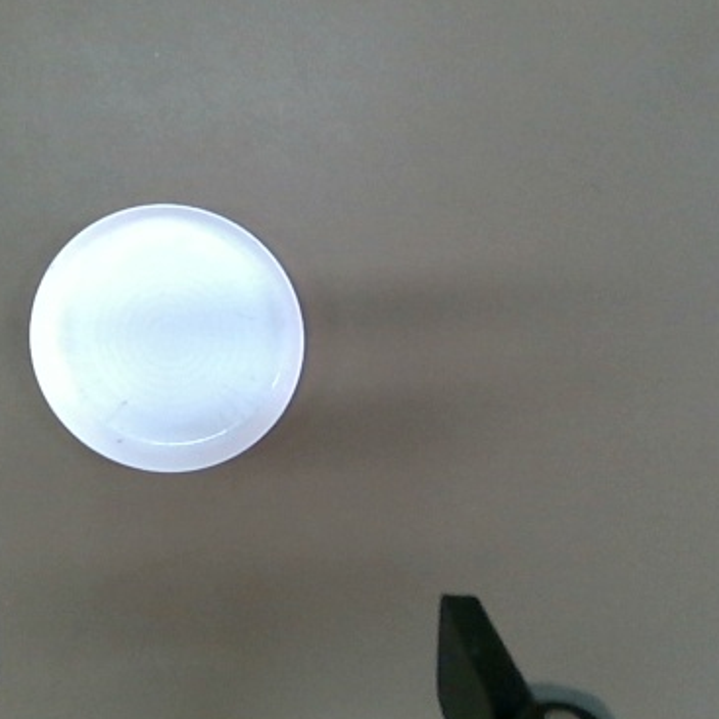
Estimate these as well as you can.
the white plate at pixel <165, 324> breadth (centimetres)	18.4
